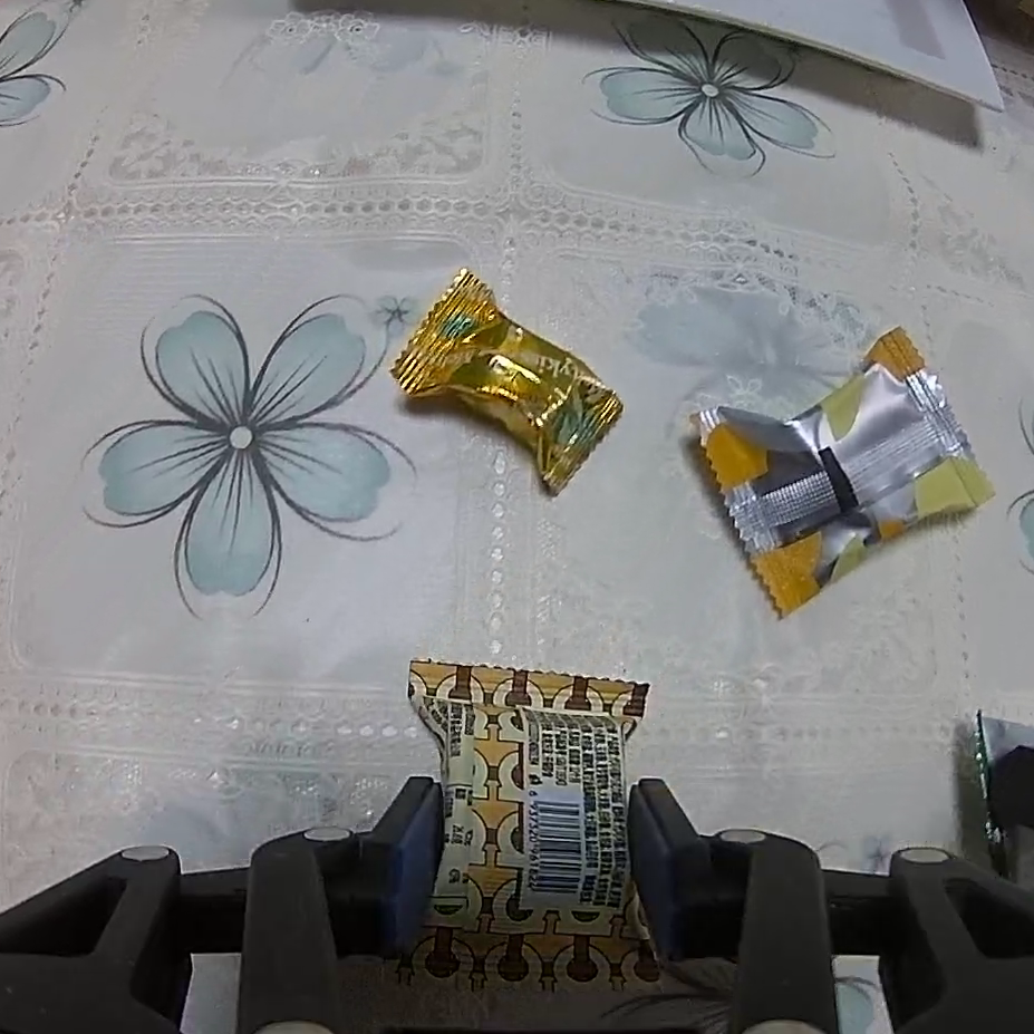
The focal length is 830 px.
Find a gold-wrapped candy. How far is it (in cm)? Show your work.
Location: (469, 353)
Endpoints: (423, 320), (589, 452)
Size in pixels = √((589 − 423)² + (452 − 320)²) = 212 px
Actual size ≈ 5.1 cm
Depth = focal length × actual size ÷ size in pixels = 830 × 5.1 ÷ 212 = 20.0 cm
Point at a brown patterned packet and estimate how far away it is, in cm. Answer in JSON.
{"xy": [531, 897], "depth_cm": 14.9}
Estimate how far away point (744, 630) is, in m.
0.198
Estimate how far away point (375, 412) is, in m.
0.195
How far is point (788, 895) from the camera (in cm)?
8.8
